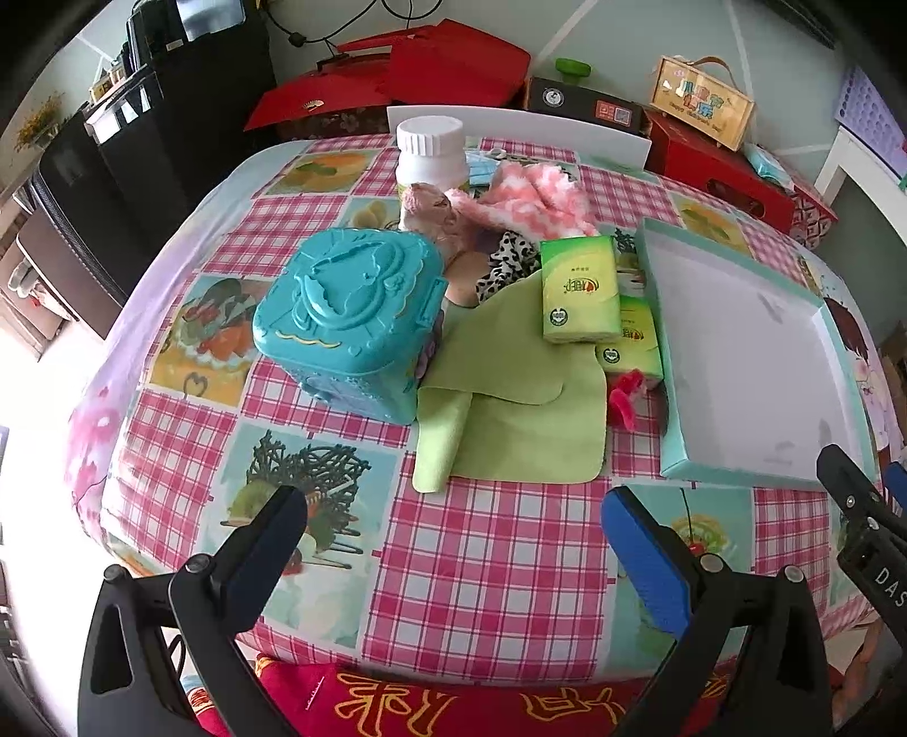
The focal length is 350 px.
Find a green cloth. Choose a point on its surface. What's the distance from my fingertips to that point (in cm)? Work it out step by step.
Where the fingertips would meet: pixel (451, 480), depth: about 13.1 cm
Green cloth: pixel (511, 405), depth: about 20.1 cm
Ahead = object depth - fingertip depth = 20.1 - 13.1 = 7.0 cm
Right of the fingertips: about 3.5 cm
Down from the fingertips: about -2.6 cm
Total distance = sqrt(ahead^2 + right^2 + down^2) = sqrt(7.0^2 + 3.5^2 + (-2.6)^2) = 8.2 cm
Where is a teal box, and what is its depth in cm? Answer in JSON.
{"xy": [347, 316], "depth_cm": 13.2}
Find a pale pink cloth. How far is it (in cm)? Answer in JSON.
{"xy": [533, 200], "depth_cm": 22.6}
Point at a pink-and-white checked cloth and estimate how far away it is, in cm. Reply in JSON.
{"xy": [483, 581], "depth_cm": 15.9}
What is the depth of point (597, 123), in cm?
36.7
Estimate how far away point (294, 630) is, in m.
0.143
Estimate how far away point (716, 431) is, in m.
0.190
